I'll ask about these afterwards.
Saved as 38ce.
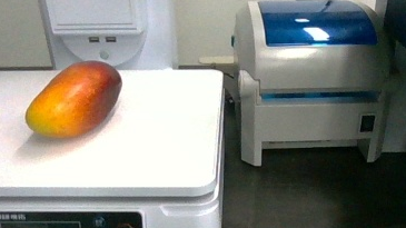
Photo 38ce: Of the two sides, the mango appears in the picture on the left.
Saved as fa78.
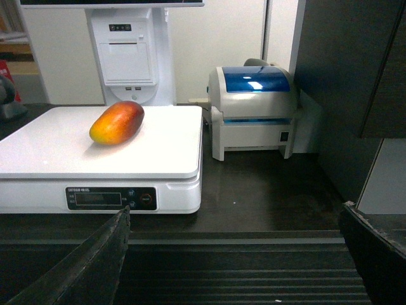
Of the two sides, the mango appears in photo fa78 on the left.
